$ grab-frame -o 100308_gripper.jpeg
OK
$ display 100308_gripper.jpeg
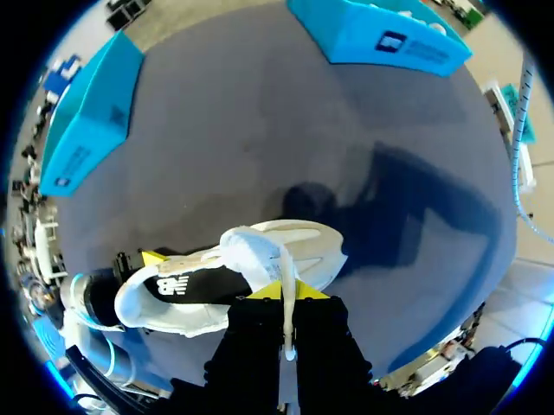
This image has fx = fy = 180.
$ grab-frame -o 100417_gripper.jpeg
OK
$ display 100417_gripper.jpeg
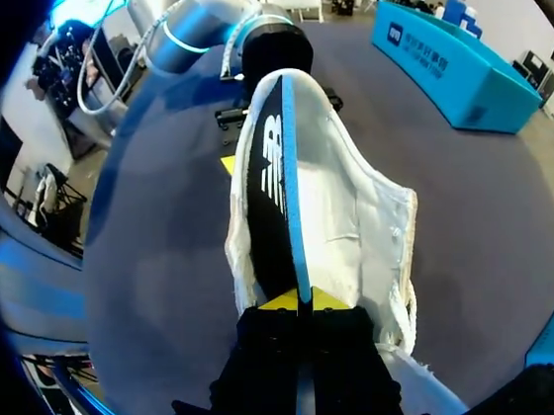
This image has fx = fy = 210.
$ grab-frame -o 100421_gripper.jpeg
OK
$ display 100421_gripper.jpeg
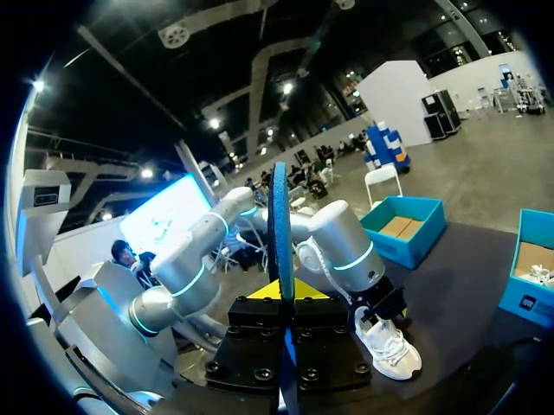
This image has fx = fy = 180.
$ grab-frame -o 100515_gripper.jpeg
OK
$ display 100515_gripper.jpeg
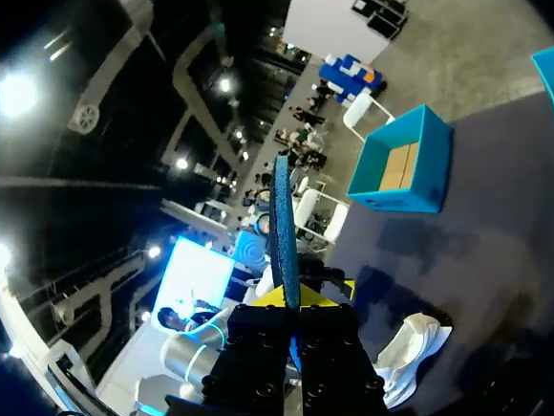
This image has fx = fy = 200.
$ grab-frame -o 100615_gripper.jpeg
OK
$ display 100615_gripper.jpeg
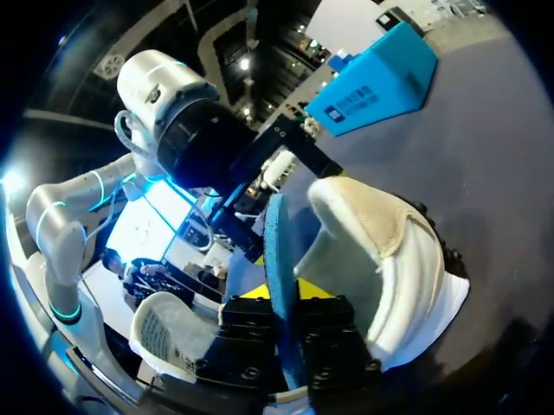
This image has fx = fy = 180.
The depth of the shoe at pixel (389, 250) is six centimetres.
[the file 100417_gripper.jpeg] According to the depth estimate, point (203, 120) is twenty-nine centimetres from the camera.
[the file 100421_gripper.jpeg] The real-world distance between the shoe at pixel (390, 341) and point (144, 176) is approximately six hundred ninety-four centimetres.
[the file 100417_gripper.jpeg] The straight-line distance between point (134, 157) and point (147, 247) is seventeen centimetres.
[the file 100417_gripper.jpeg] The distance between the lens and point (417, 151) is twenty-two centimetres.
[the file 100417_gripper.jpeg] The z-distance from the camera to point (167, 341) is sixteen centimetres.
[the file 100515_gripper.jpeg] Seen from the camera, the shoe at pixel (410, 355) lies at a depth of twenty-eight centimetres.
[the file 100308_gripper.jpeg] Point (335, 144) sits twenty-four centimetres from the camera.
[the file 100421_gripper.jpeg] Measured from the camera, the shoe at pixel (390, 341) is thirty-two centimetres away.
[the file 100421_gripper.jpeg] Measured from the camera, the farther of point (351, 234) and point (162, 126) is point (162, 126).
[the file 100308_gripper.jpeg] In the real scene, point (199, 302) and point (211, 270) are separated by six centimetres, point to point.
